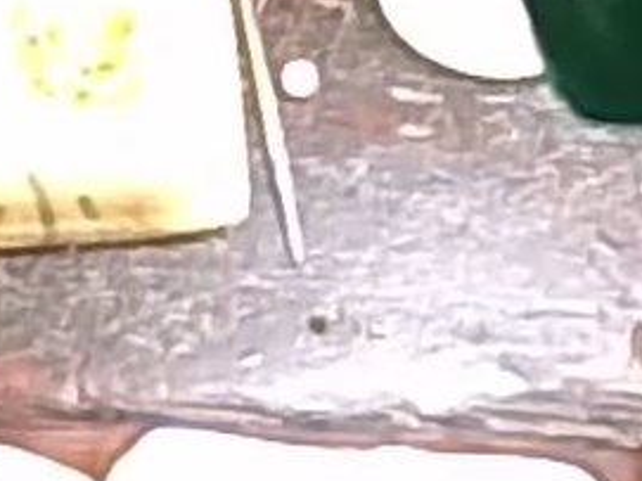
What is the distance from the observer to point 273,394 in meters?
0.212

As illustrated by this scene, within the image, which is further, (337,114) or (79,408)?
(337,114)

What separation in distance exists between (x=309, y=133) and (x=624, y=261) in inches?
1.68

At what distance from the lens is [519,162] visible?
0.229 m

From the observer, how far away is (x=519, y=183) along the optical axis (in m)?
0.227

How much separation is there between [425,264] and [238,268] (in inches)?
0.90

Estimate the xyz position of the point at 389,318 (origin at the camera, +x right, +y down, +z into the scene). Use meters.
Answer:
(0.008, 0.009, 0.217)

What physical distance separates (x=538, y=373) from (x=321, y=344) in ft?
0.085

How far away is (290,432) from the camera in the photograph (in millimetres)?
211

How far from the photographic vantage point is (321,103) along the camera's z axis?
0.232 m

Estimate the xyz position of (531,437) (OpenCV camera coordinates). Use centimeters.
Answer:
(2.5, 2.3, 21.3)

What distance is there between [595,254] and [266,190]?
0.041 m

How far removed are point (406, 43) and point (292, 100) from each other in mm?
18

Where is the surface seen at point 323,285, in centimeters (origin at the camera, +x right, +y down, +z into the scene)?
(0.0, 0.5, 21.9)

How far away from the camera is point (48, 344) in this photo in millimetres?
212

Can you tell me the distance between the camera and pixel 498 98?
233 millimetres

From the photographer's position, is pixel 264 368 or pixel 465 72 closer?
pixel 264 368

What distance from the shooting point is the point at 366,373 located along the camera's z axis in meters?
0.213

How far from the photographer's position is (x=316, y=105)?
0.761 feet
